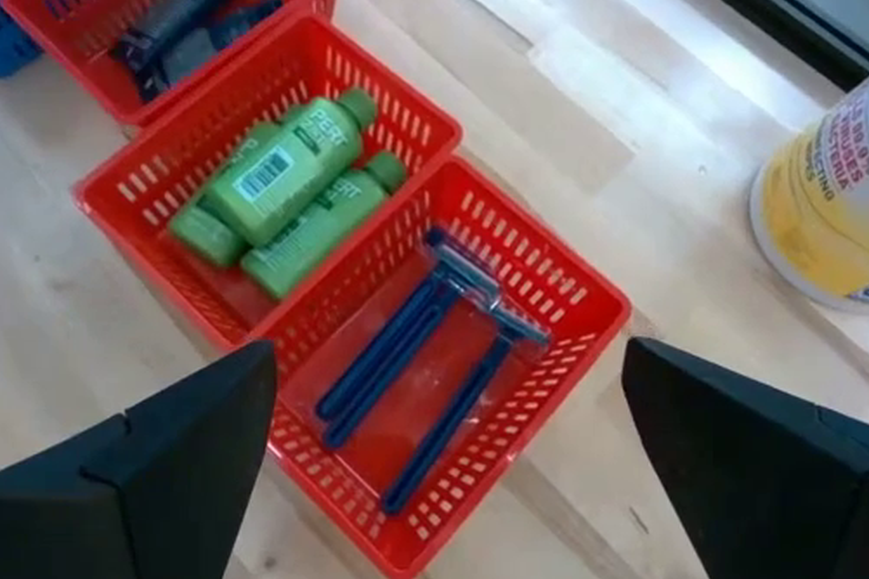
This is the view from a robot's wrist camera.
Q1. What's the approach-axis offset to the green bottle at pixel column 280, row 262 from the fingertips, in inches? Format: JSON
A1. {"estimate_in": 6.6}

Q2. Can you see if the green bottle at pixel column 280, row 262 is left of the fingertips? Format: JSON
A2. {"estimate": true}

